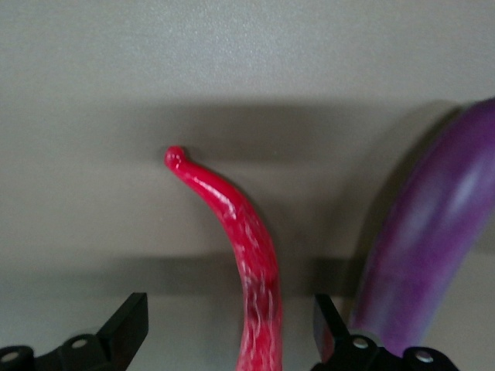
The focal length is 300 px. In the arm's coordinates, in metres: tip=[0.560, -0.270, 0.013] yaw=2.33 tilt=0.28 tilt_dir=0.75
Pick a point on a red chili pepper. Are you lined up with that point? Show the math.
Red chili pepper: at (260, 355)
Spot straight below the gripper: (232, 279)
Error right in the picture ≈ 0.015 m
Error up in the picture ≈ -0.031 m
Picture right, in the arm's axes = (cos(yaw), sin(yaw)) = (cos(2.33), sin(2.33)) = (-0.688, 0.725)
Picture up, in the arm's axes = (-sin(yaw), cos(yaw)) = (-0.725, -0.688)
Move = error right × picture right + error up × picture up = 0.015 × (-0.688, 0.725) + (-0.031) × (-0.725, -0.688) = (0.012, 0.032) m
New position = tip + move = (0.560, -0.270) + (0.012, 0.032) = (0.572, -0.238) m
Distance to move = √(0.012² + 0.032²) = 0.034 m
Lined up (within 0.02 m)? 0.034 ≥ 0.02, so no
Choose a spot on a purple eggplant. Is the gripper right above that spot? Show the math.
Purple eggplant: at (438, 214)
Spot straight below the gripper: (232, 279)
Error right in the picture ≈ 0.098 m
Error up in the picture ≈ 0.055 m
Picture right, in the arm's axes = (cos(yaw), sin(yaw)) = (cos(2.33), sin(2.33)) = (-0.688, 0.725)
Picture up, in the arm's axes = (-sin(yaw), cos(yaw)) = (-0.725, -0.688)
Move = error right × picture right + error up × picture up = 0.098 × (-0.688, 0.725) + 0.055 × (-0.725, -0.688) = (-0.107, 0.033) m
New position = tip + move = (0.560, -0.270) + (-0.107, 0.033) = (0.453, -0.237) m
Distance to move = √((-0.107)² + 0.033²) = 0.112 m
Lined up (within 0.02 m)? 0.112 ≥ 0.02, so no
